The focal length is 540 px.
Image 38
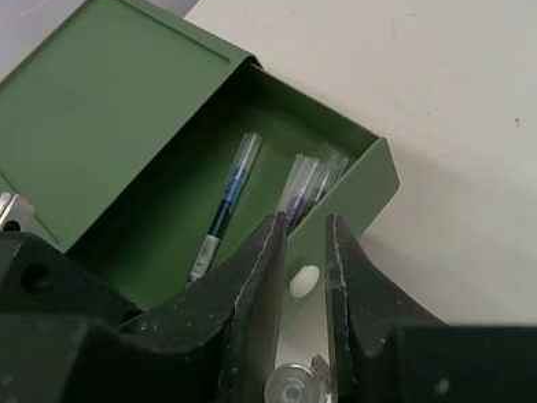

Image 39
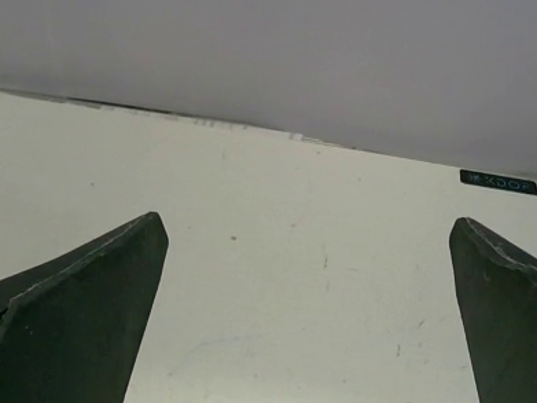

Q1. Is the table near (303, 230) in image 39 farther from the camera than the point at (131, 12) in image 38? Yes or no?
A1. yes

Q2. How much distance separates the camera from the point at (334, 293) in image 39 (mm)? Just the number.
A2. 582

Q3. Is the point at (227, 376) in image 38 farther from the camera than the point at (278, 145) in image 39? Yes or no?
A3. no

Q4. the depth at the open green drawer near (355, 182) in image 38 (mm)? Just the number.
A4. 298

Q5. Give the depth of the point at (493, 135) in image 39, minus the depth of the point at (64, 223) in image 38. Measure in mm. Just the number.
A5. 411

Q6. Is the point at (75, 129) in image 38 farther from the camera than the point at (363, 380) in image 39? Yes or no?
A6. no

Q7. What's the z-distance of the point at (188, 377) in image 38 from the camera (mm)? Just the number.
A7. 52

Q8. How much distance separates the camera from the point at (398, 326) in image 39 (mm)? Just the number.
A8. 550

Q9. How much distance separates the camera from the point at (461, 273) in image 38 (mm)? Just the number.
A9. 445

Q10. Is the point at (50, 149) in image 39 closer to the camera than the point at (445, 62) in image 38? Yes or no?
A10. no

